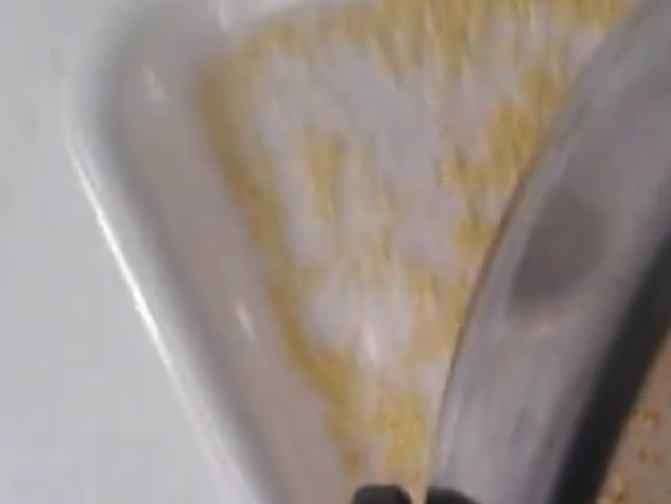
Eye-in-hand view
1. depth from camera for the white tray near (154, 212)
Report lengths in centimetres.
approximately 19.0 centimetres
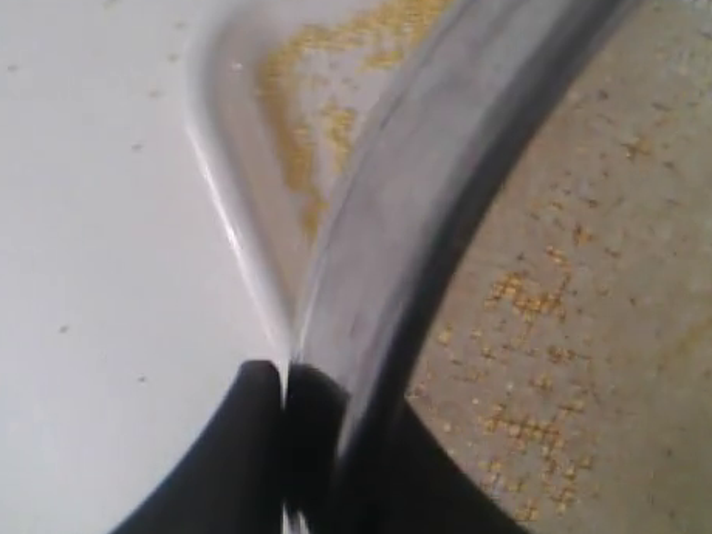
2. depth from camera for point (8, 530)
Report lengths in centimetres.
approximately 20.7 centimetres
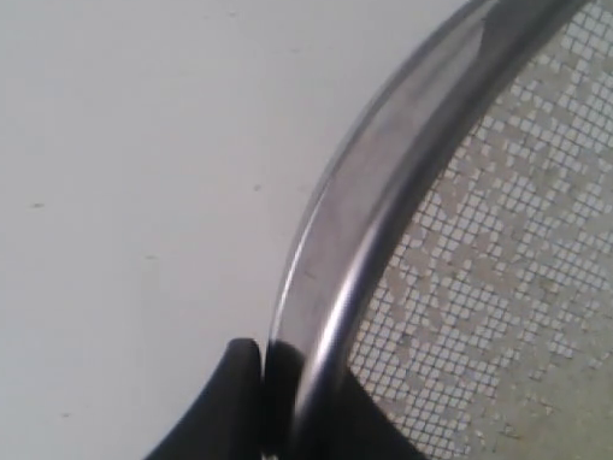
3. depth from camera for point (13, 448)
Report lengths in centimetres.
approximately 22.5 centimetres
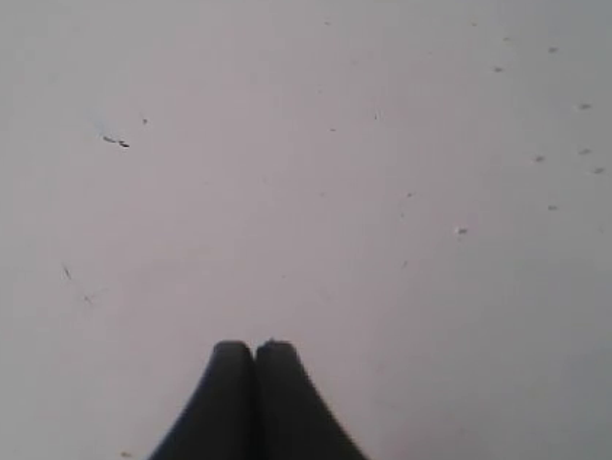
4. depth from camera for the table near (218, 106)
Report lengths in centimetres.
approximately 31.7 centimetres
